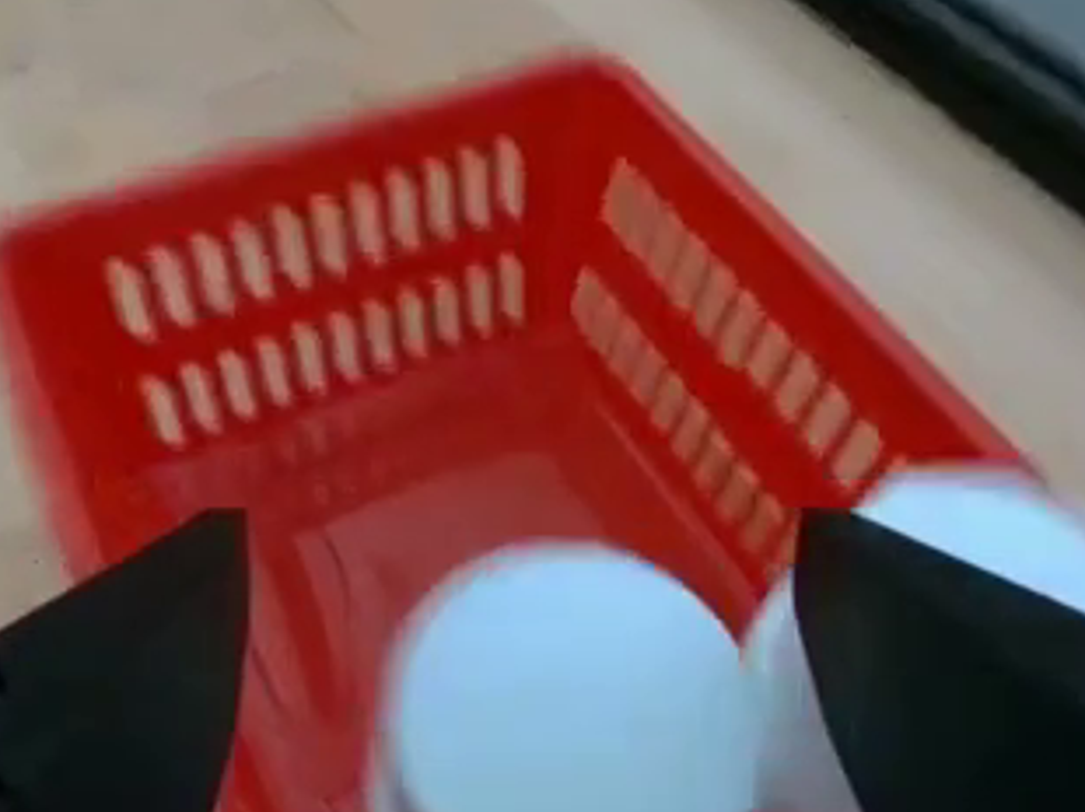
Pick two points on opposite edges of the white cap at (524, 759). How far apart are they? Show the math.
Actual size ≈ 3.6 cm
Edge pixels: (382, 743), (754, 787)
Size in the image = √((754 - 382)² + (787 - 743)²) = 375 px
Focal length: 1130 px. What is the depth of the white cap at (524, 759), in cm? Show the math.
Depth = focal length · actual size / size in the image = 1130 · 3.6 / 375 = 10.8 cm
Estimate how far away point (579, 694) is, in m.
0.11
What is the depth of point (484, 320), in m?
0.22
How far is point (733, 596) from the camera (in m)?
0.19
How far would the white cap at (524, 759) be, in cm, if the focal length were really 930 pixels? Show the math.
Depth = focal length · actual size / size in the image = 930 · 3.6 / 375 = 8.9 cm
